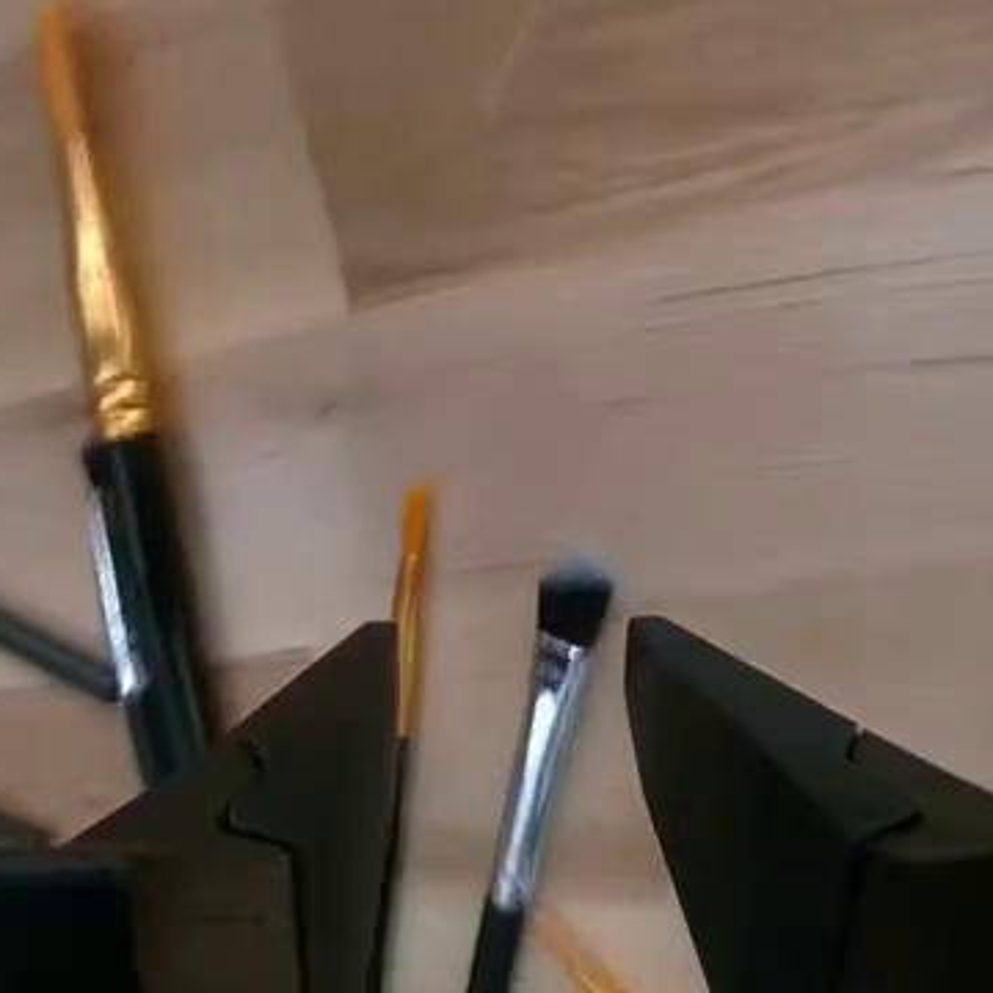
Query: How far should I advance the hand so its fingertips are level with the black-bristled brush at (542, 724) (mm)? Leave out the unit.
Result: 8
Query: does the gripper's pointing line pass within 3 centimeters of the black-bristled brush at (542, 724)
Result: Yes
